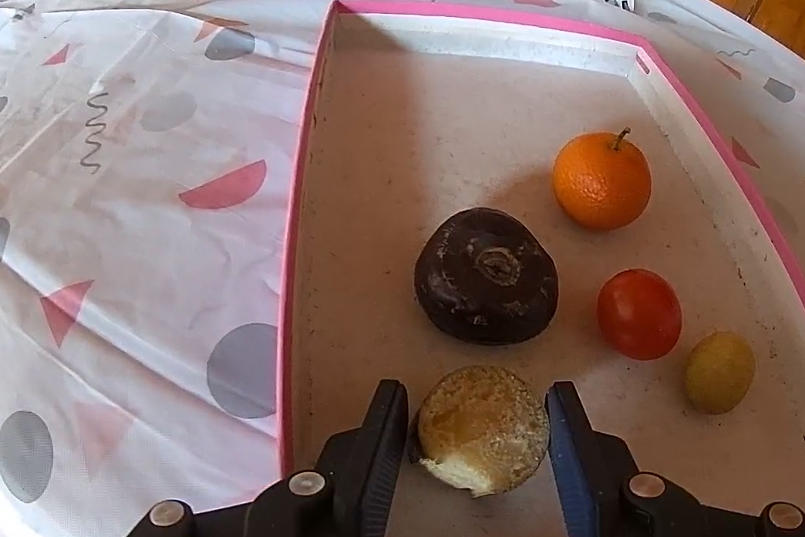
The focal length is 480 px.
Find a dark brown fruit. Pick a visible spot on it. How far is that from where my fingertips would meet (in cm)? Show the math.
Where the fingertips would meet: at (472, 393), depth ≈ 13.1 cm
Dark brown fruit: at (485, 288), depth ≈ 13.6 cm
Forward = object depth − fingertip depth = 13.6 − 13.1 = 0.5 cm
Right of the fingertips ≈ 0.4 cm
Down from the fingertips ≈ -2.9 cm
Total distance = √(forward² + right² + down²) = √(0.5² + 0.4² + (-2.9)²) = 3.0 cm
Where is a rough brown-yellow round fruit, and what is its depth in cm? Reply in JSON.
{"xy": [485, 436], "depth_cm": 10.6}
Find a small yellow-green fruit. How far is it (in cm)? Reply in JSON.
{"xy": [719, 371], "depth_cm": 13.9}
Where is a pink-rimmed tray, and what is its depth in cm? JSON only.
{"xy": [747, 211], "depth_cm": 18.9}
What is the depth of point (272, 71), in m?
0.217
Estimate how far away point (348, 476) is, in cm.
7.7
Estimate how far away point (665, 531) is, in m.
0.062
